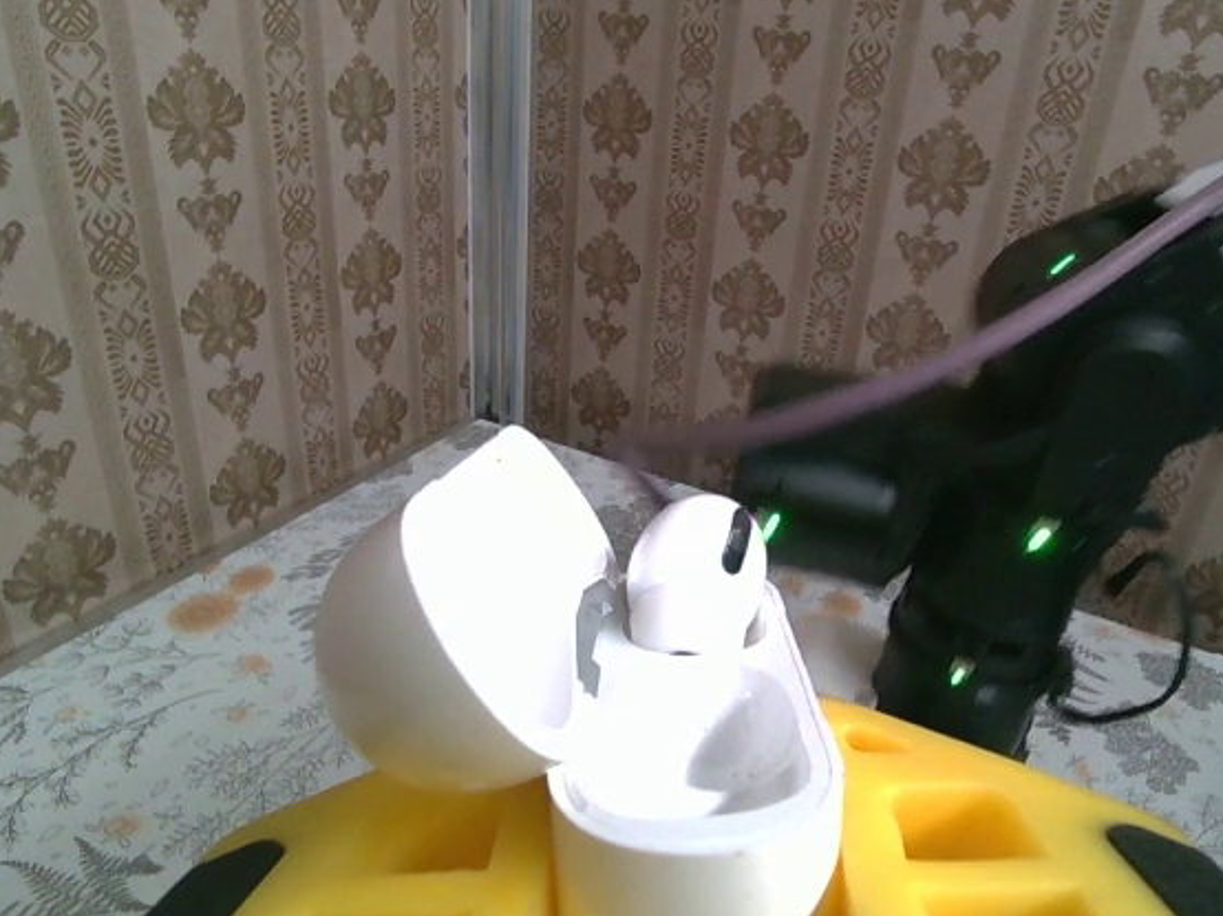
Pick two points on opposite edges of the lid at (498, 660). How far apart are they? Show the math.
Physical span ≈ 2.0 cm
Endpoints: (391, 518), (566, 751)
Span in the image = √((566 − 391)² + (751 − 518)²) = 291 px
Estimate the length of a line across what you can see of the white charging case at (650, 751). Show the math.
Physical span ≈ 3.7 cm
Endpoints: (402, 509), (811, 909)
Span in the image = √((811 − 402)² + (909 − 509)²) = 572 px
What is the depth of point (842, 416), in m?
0.27
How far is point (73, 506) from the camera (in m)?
0.54
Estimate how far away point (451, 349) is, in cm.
84.2
